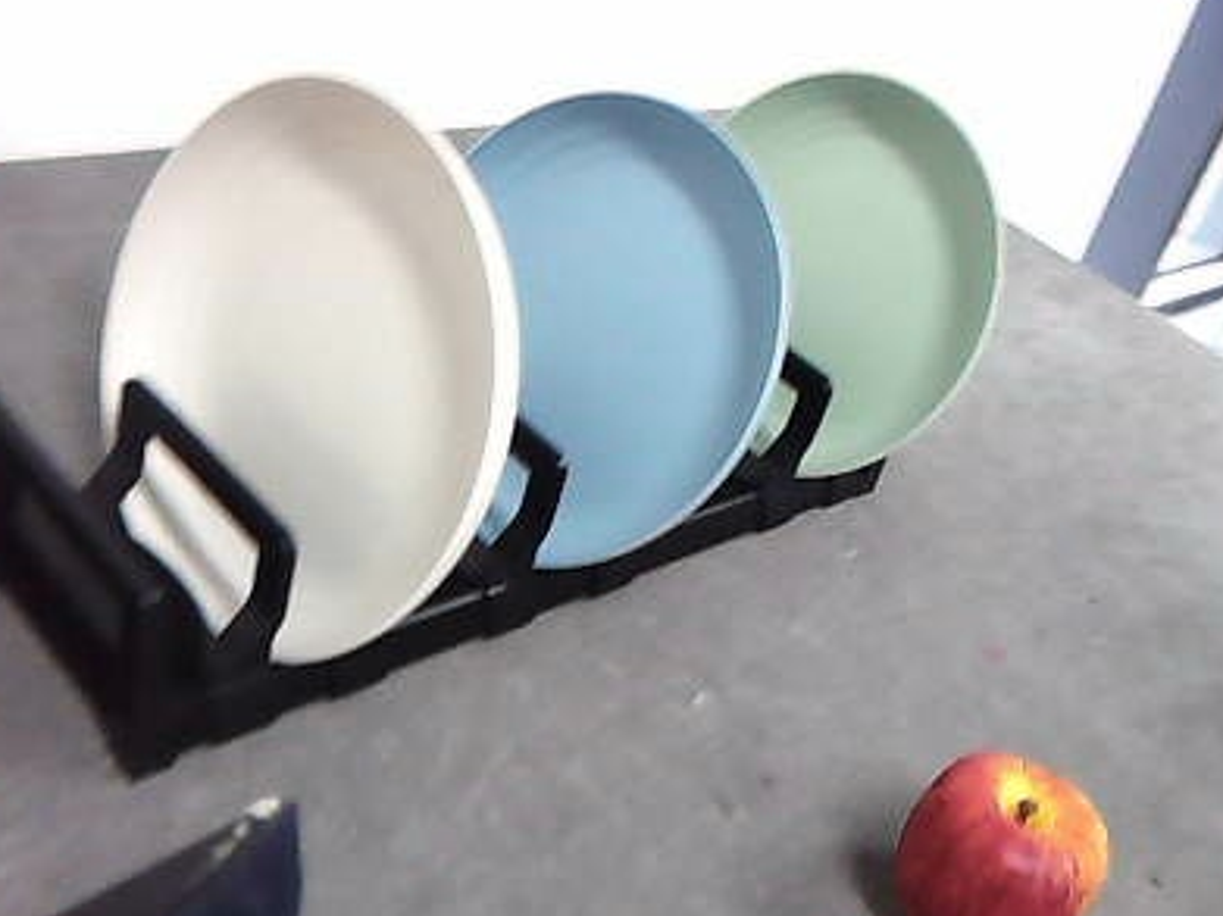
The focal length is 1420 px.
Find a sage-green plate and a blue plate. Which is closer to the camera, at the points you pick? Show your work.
Sage-green plate: pixel (864, 261), depth ≈ 70.1 cm
Blue plate: pixel (636, 320), depth ≈ 58.9 cm
Compare the depths: 58.9 < 70.1
Closer: blue plate
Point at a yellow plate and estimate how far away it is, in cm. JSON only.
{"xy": [311, 351], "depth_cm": 53.0}
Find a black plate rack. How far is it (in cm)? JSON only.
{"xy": [101, 623], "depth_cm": 46.5}
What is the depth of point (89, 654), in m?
0.476
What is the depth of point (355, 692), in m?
0.527
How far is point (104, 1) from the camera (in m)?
0.724
